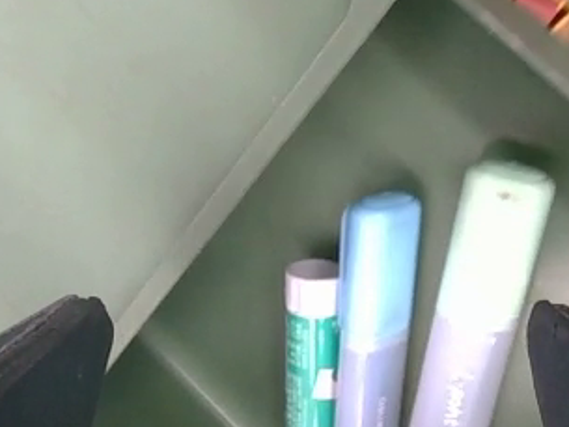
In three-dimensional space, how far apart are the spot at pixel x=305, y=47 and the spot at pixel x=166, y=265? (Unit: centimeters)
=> Roughly 6.3cm
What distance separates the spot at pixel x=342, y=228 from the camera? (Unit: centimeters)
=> Roughly 22.8cm
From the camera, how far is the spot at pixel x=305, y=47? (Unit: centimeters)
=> Roughly 15.3cm
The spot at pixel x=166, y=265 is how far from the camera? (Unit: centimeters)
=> Roughly 18.0cm
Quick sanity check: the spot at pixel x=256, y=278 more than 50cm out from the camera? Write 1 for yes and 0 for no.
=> 0
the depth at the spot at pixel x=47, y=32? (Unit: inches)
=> Roughly 7.4in
